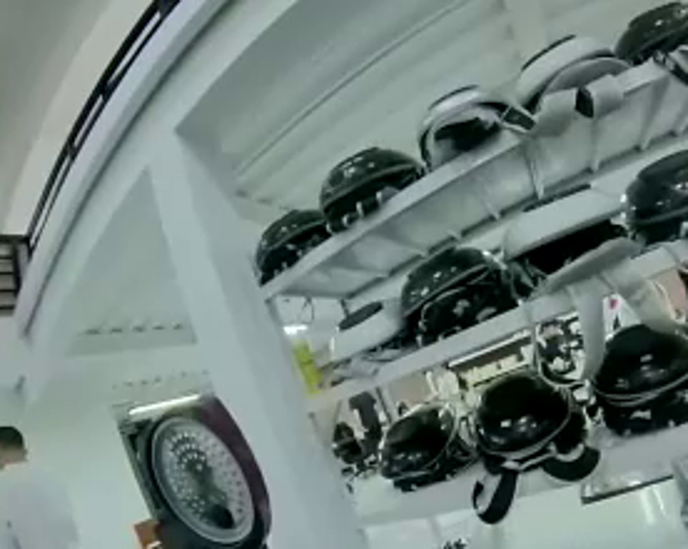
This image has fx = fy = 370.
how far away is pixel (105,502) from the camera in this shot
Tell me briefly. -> Pixel (105,502) lies at roughly 3466 mm from the camera.
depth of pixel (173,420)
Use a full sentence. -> From the viewpoint of this photo, pixel (173,420) is 562 mm away.
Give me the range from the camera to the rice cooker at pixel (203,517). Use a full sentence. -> From where the picture was taken, the rice cooker at pixel (203,517) is about 551 mm away.
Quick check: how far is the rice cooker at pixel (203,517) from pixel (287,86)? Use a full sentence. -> The distance of the rice cooker at pixel (203,517) from pixel (287,86) is about 1933 mm.
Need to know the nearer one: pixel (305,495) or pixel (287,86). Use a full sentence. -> When pixel (305,495) and pixel (287,86) are compared by distance to the camera, the closer is pixel (305,495).
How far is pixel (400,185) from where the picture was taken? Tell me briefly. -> The photo places pixel (400,185) at a depth of 1135 mm.
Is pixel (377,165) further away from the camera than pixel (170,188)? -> Nope
